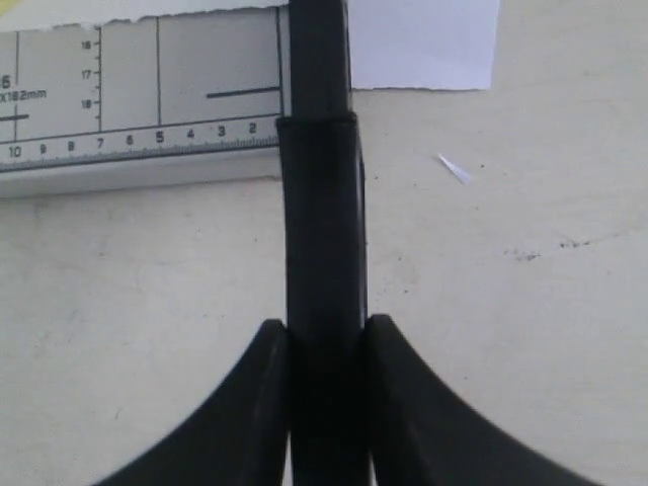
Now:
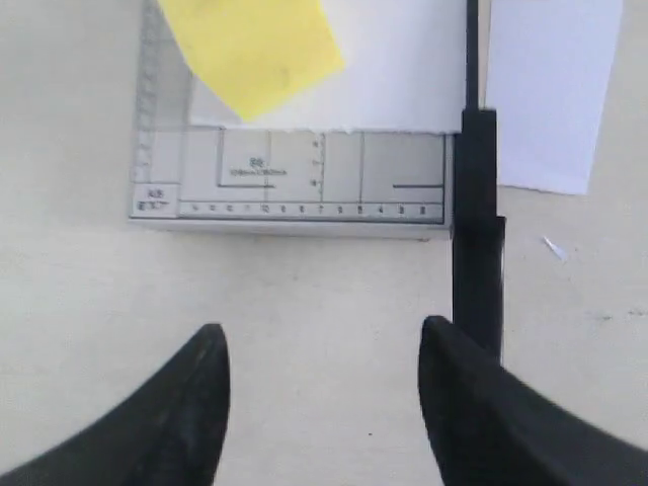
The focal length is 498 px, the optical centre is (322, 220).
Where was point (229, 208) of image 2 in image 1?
out of view
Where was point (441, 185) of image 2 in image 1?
[278, 87]
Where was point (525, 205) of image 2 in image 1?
[410, 114]
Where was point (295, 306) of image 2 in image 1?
[104, 295]
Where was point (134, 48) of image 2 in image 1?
out of view
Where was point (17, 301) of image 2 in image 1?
out of view
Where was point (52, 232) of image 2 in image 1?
out of view
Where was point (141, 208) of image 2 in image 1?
out of view
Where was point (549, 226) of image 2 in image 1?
[442, 141]
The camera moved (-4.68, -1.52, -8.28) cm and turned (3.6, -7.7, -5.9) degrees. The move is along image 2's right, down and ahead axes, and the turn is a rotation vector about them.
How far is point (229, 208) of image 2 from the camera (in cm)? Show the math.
Match in image 1: out of view, so can't triangulate
Depth by eye ≈ 27.2 cm
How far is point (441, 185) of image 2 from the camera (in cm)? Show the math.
Match in image 1: (278, 87)
Lens distortion: small
With the camera's turn undone = (278, 87) rotated by (-3.6, 7.7, 5.9) degrees = (357, 120)
Shift in x = 357 - 441 = -84 px
Pixels from centre = 357 - 322 = 35 px
Depth = (focal length · move right - pixels from centre · move ahead) / shift = (498 · (-4.68) - 35 · (-8.28)) / (-84) = (-2330.64 - (-289.8)) / (-84) = -2040.84 / (-84) = 24.3 cm
